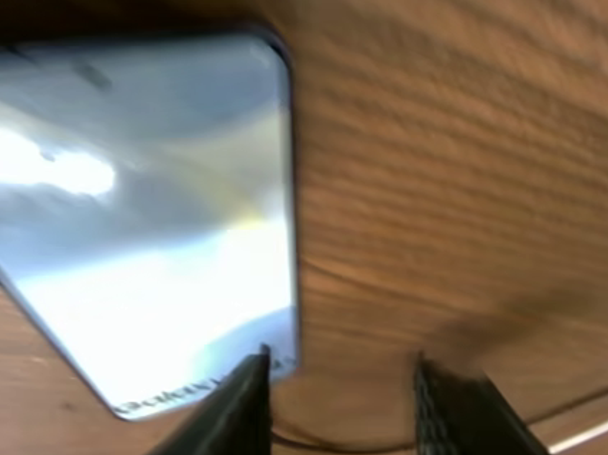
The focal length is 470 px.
[request] relative position of the phone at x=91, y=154 wrt fingertips in gripper coords
Use inches. A rough figure will do. Positive means right and up and forward.
[reply] (-2, 2, 1)
